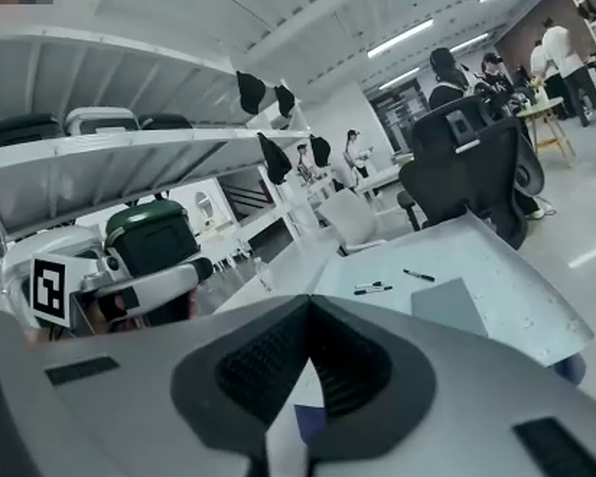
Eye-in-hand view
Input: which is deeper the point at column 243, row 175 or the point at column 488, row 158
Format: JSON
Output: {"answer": "point at column 243, row 175"}
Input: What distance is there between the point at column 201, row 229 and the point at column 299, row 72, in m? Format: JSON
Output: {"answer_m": 3.35}
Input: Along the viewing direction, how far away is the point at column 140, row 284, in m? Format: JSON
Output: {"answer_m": 0.18}
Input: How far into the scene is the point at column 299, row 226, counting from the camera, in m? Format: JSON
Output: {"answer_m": 2.19}
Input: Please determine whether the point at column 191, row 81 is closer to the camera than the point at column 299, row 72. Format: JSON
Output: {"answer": true}
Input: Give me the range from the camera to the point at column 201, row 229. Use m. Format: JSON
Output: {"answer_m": 3.84}
